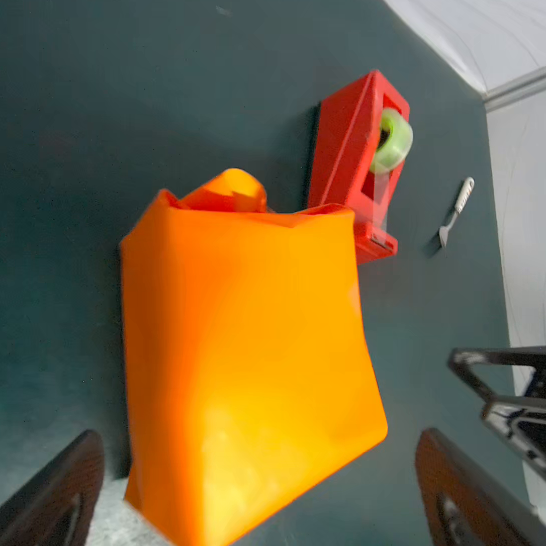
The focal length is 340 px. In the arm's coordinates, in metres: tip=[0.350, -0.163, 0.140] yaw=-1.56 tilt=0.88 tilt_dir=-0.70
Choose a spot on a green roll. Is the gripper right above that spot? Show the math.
Green roll: at (396, 131)
Where the gripper would land: (168, 414)
Gap right in the image ~ 0.187 m
Gap up in the image ~ 0.177 m
Image right, in the arm's axes = (cos(yaw), sin(yaw)) = (cos(-1.56), sin(-1.56)) = (0.011, -1.000)
Image up, in the arm's axes = (-sin(yaw), cos(yaw)) = (1.000, 0.011)
Move = gap right * image right + gap up * image up = 0.187 * (0.011, -1.000) + 0.177 * (1.000, 0.011) = (0.179, -0.185) m
Goal = tip + move = (0.350, -0.163) + (0.179, -0.185) = (0.529, -0.348) m
Length of the move = sqrt(0.179**2 + (-0.185)**2) = 0.257 m
Lined up (within 0.02 m)? 0.257 >= 0.02, so no
